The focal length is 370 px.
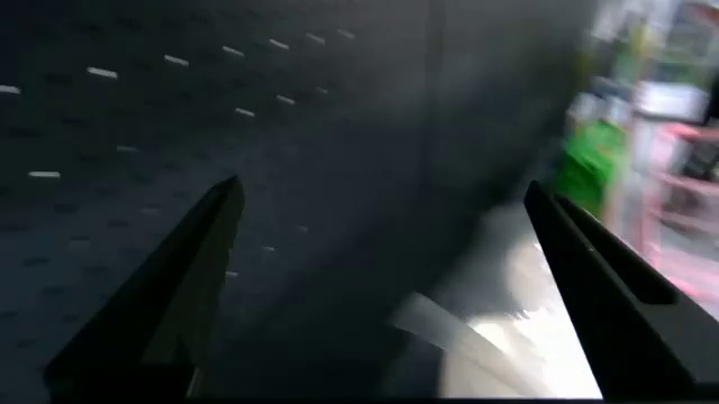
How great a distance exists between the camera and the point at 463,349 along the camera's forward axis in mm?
377

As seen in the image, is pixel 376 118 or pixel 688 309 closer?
pixel 688 309

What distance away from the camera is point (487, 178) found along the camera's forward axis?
0.692m

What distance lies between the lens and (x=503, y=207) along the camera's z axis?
62.8 cm

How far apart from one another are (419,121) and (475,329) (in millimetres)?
324

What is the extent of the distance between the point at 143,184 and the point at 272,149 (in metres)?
0.133

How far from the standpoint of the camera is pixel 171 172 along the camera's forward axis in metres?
0.307

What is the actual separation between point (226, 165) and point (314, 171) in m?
0.117

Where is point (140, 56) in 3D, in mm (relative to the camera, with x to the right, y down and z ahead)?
(-159, -110, 272)

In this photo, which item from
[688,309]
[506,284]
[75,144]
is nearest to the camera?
[688,309]

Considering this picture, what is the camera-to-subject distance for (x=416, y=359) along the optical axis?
37.3 cm

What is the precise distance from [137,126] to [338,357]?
28.0cm

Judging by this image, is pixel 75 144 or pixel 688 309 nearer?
pixel 688 309

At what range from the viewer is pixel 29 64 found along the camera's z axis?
0.213 m

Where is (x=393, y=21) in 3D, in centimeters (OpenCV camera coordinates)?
(4.6, -23.7, 47.7)

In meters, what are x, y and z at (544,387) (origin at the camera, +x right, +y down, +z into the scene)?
(0.170, 0.165, 0.335)

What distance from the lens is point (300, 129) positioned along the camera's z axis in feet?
1.336

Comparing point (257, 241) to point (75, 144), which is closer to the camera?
point (75, 144)

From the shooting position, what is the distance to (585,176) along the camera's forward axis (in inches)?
20.81

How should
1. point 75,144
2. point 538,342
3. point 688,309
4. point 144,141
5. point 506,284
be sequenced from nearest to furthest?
point 688,309
point 75,144
point 144,141
point 538,342
point 506,284

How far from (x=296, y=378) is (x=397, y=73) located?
0.401 m

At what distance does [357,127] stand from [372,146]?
1.71 inches

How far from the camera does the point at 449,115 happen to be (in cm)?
60.6
